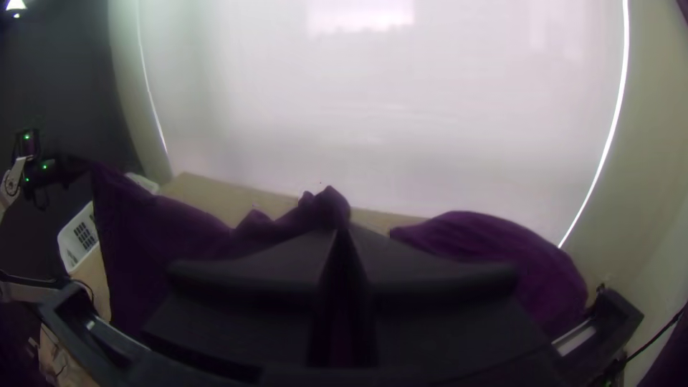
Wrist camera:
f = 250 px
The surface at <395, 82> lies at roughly 58.0 cm from the camera.
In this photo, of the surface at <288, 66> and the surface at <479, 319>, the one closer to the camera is the surface at <479, 319>.
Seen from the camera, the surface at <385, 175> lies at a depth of 71.8 cm.
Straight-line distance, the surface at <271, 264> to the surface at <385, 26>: 59.6 cm.
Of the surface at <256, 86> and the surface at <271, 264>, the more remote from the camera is the surface at <256, 86>.
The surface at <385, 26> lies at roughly 51.7 cm from the camera.
